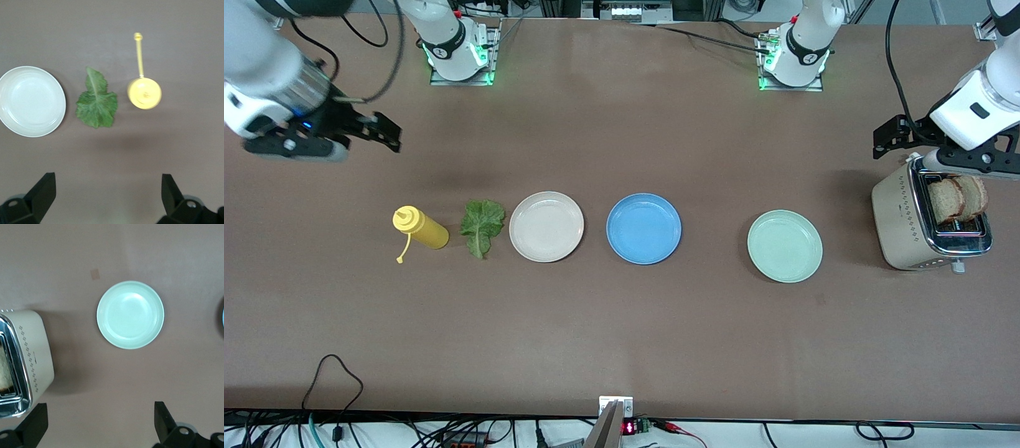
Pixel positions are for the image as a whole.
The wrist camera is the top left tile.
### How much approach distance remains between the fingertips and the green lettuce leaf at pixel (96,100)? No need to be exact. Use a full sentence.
Depth-wise, along the approach, the green lettuce leaf at pixel (96,100) lies in front of the fingers by 35 cm.

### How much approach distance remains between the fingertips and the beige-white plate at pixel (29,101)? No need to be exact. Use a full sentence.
Depth-wise, along the approach, the beige-white plate at pixel (29,101) lies in front of the fingers by 36 cm.

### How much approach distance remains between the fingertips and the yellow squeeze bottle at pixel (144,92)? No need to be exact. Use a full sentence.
Depth-wise, along the approach, the yellow squeeze bottle at pixel (144,92) lies in front of the fingers by 22 cm.

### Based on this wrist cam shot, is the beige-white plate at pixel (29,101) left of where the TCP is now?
yes

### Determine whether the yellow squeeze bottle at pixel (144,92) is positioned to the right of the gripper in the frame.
yes

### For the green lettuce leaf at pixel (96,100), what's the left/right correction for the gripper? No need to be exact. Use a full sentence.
The arm's lateral step to align the jaws with the green lettuce leaf at pixel (96,100) is 6 cm to the left.

